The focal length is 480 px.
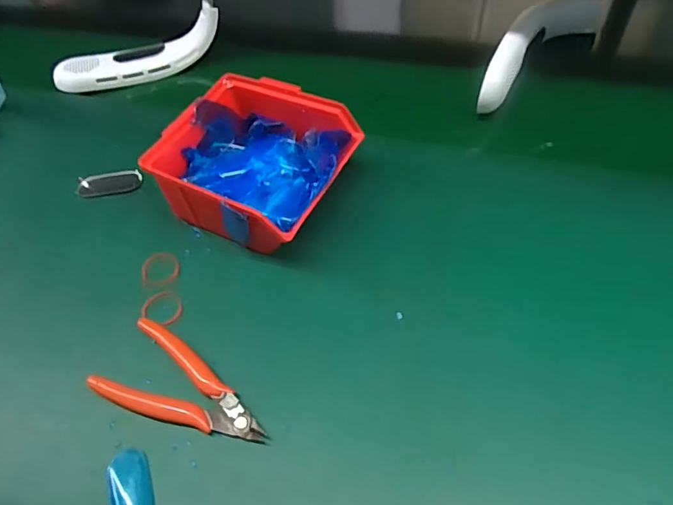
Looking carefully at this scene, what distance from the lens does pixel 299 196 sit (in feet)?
1.28

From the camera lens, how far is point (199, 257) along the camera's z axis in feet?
1.26

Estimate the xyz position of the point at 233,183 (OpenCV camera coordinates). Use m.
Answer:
(-0.085, -0.057, 0.394)

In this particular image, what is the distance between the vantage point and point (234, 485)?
286mm

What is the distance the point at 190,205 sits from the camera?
375mm

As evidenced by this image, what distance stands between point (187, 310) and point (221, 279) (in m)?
0.04

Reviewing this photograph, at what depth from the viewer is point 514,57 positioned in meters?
0.45

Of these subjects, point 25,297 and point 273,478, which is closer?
point 273,478

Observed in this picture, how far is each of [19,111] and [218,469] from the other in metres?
0.40

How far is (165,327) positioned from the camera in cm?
34.4

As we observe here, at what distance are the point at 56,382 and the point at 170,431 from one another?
0.306 feet

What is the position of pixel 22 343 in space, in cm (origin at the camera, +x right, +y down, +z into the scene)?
(-23.2, 6.7, 35.2)

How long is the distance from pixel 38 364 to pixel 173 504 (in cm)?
14.5

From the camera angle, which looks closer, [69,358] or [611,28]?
[69,358]

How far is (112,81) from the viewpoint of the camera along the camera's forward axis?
534 millimetres

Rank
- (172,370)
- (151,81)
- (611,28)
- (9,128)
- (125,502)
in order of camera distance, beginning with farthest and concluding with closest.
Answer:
(611,28) → (151,81) → (9,128) → (172,370) → (125,502)

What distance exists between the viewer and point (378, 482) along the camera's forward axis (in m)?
0.28

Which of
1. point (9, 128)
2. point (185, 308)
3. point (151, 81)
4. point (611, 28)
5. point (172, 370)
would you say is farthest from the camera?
point (611, 28)

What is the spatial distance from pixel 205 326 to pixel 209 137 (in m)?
0.17

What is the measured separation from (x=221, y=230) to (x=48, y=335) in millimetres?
149

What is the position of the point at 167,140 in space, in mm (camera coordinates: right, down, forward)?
(-133, -88, 376)

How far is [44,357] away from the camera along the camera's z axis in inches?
13.35

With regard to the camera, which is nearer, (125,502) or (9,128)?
(125,502)
